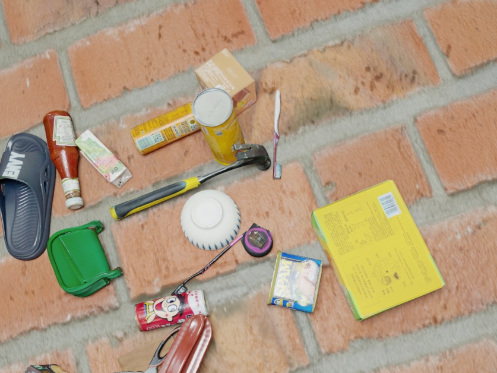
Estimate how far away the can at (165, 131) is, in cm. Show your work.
Edge pixels: (134, 142), (193, 116)
True size ≈ 13.0 cm
Size in the image = √((193 − 134)² + (142 − 116)²) = 64 px
Focal length ≈ 540 px
Distance from the camera = focal length × true size / size in the image = 540 × 13.0 / 64 = 109.7 cm
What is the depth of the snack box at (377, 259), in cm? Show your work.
Edge pixels: (350, 195), (401, 304)
True size ≈ 21.6 cm
Size in the image = √((401 − 350)² + (304 − 195)²) = 120 px
Distance from the camera = focal length × true size / size in the image = 540 × 21.6 / 120 = 97.2 cm
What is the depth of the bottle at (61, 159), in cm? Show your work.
Edge pixels: (55, 110), (75, 209)
True size ≈ 20.5 cm
Size in the image = √((75 − 55)² + (209 − 110)²) = 101 px
Distance from the camera = focal length × true size / size in the image = 540 × 20.5 / 101 = 109.6 cm
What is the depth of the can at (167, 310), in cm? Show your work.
Edge pixels: (136, 318), (206, 302)
True size ≈ 13.3 cm
Size in the image = √((206 − 136)² + (318 − 302)²) = 72 px
Distance from the camera = focal length × true size / size in the image = 540 × 13.3 / 72 = 99.8 cm
